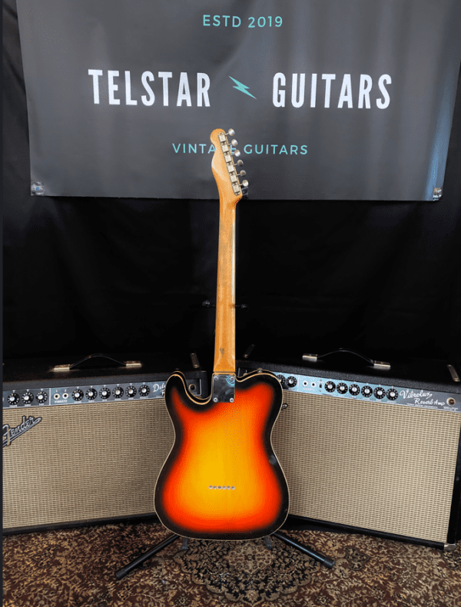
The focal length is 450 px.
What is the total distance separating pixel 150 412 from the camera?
1541mm

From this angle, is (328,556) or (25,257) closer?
(328,556)

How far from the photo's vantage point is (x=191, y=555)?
58.3 inches

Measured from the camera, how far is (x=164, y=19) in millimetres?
1592

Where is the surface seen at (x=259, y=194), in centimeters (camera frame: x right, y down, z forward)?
(11, -42, 172)

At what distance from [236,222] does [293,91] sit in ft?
1.72

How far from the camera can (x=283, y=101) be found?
1647mm

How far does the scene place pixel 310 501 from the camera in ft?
5.16

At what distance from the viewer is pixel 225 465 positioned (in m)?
1.33

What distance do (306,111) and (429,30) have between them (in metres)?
0.49

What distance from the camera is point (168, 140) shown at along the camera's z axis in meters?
1.67

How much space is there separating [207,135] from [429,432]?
1.29 metres

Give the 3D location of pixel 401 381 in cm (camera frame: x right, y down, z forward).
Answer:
(55, 25, 144)

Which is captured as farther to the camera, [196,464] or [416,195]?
[416,195]

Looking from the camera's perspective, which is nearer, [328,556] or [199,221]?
[328,556]

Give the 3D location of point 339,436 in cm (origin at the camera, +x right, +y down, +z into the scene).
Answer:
(37, 45, 151)

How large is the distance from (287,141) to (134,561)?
1534 mm

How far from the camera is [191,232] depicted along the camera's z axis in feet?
6.04

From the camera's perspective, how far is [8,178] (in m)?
1.71

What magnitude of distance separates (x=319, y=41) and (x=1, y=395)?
1.65 metres

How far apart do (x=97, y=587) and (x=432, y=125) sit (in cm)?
191
